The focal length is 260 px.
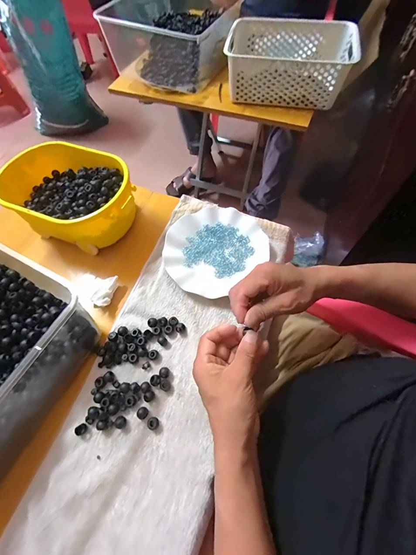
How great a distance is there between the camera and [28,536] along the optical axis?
0.972 feet

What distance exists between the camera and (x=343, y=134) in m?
0.715

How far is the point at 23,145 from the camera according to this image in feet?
5.276

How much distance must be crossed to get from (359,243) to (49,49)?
4.709ft

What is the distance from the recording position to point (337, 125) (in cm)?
70.9

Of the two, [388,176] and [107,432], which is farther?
[388,176]

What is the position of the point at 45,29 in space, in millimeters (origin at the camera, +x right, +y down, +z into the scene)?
(-643, -978, 1009)

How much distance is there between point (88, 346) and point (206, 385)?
20.4cm

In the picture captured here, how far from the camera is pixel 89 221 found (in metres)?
0.403

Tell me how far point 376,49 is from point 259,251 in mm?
1264

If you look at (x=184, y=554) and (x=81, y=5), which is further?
(x=81, y=5)

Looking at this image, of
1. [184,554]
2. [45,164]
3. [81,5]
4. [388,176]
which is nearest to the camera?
[184,554]

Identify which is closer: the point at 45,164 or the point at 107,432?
the point at 107,432

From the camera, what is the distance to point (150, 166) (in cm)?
175.9

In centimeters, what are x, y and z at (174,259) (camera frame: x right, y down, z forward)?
(-6.0, -3.2, 45.5)

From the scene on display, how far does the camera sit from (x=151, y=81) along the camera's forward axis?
729 millimetres

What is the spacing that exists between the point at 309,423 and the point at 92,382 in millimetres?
304

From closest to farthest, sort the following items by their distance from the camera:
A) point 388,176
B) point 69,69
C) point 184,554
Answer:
point 184,554, point 388,176, point 69,69

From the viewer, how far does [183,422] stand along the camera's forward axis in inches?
13.79

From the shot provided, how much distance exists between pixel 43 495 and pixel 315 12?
1592mm

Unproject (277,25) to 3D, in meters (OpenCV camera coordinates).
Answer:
(0.181, -0.657, 0.669)

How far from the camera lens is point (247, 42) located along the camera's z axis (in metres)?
0.716

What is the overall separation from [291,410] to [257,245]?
262 mm
